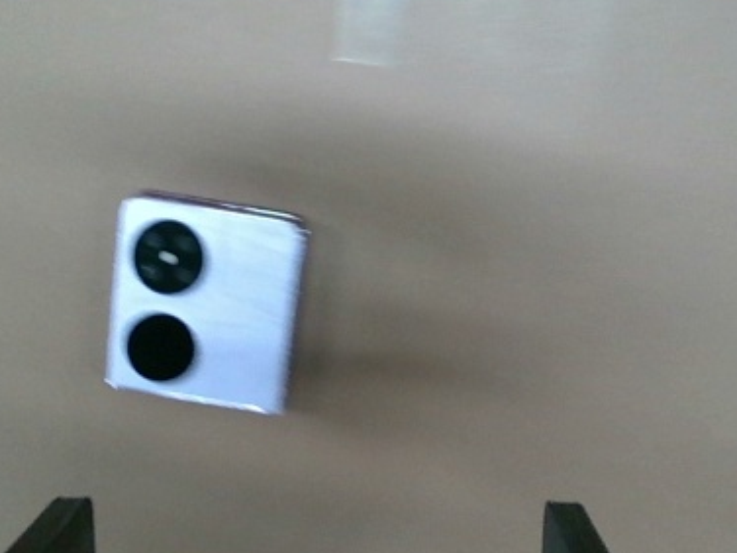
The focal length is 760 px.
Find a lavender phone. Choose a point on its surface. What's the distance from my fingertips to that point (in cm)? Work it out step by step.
Where the fingertips would meet: at (321, 517), depth ~ 16.4 cm
Lavender phone: at (208, 304), depth ~ 31.1 cm
Forward = object depth - fingertip depth = 31.1 - 16.4 = 14.7 cm
Right of the fingertips ~ -5.5 cm
Down from the fingertips ~ -3.2 cm
Straight-line distance = sqrt(forward**2 + right**2 + down**2) = sqrt(14.7**2 + (-5.5)**2 + (-3.2)**2) = 16.0 cm
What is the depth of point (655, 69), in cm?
29.6
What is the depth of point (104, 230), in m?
0.32
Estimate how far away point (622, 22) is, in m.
0.29
